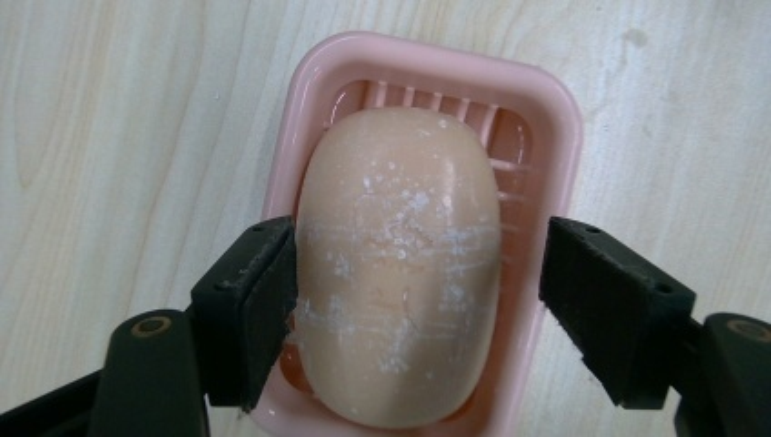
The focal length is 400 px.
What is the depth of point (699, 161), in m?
0.141
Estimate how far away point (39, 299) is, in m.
0.154
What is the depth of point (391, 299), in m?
0.101
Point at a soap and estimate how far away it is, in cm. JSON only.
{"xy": [397, 264], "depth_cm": 10.0}
